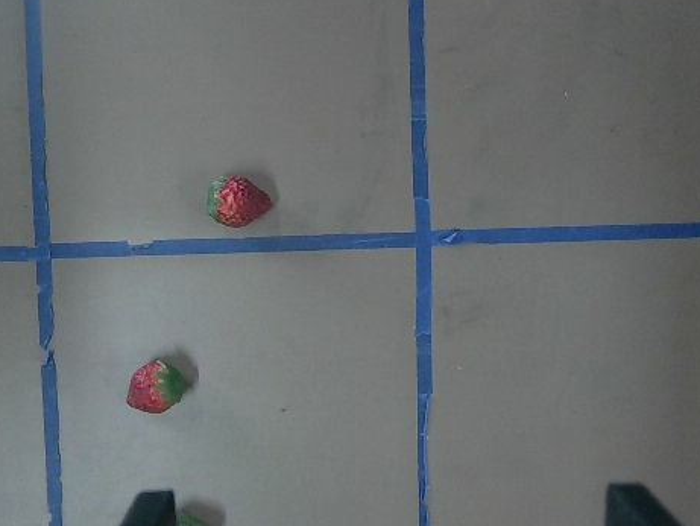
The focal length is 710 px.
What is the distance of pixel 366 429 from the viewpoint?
463 mm

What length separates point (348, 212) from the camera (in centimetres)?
45.1

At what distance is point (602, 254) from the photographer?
459 mm

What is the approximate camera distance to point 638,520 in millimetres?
131

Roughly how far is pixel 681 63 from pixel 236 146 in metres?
0.288

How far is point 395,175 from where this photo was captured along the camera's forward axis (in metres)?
0.450

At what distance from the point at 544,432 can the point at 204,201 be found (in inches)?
10.53

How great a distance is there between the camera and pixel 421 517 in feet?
1.537

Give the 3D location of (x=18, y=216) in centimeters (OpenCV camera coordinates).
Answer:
(-21.0, -2.9, 44.2)

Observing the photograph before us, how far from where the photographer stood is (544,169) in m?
0.453

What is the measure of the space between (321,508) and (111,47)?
325 mm

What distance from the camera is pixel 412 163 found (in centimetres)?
45.0

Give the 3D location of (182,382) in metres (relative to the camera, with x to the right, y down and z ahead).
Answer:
(-0.107, 0.076, 0.449)

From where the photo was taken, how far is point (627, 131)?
1.488ft

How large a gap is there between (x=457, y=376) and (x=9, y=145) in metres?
0.322

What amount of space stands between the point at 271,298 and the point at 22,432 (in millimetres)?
183

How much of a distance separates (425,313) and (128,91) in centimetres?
23.6

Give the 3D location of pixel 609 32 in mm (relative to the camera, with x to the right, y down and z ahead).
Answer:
(164, -146, 448)
